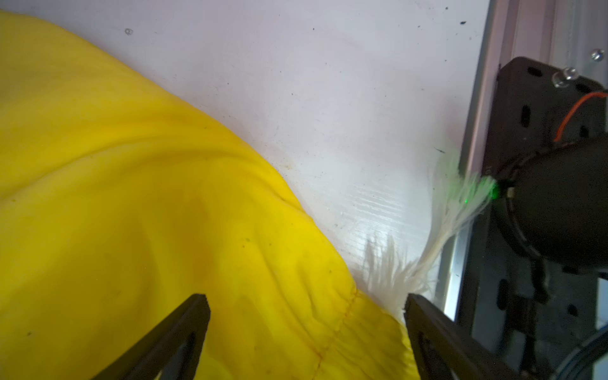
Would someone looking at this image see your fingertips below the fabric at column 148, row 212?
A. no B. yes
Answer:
B
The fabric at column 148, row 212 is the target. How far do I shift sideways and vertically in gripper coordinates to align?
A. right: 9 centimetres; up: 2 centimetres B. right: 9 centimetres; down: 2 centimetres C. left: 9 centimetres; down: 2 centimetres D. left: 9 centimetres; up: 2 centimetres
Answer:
D
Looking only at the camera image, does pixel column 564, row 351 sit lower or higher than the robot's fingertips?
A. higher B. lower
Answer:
B
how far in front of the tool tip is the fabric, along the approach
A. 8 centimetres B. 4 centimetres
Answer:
B
